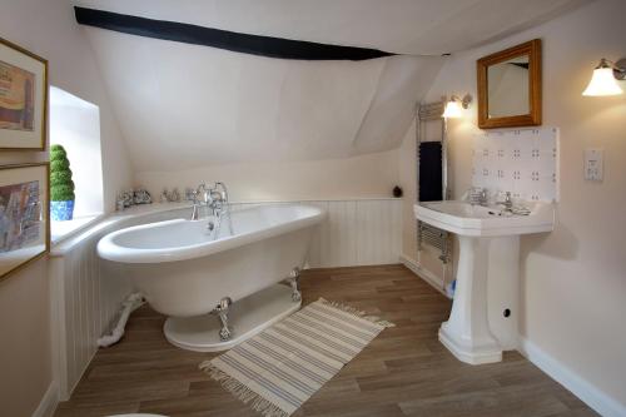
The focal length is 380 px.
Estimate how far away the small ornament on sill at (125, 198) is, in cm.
303.3
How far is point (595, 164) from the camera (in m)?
1.79
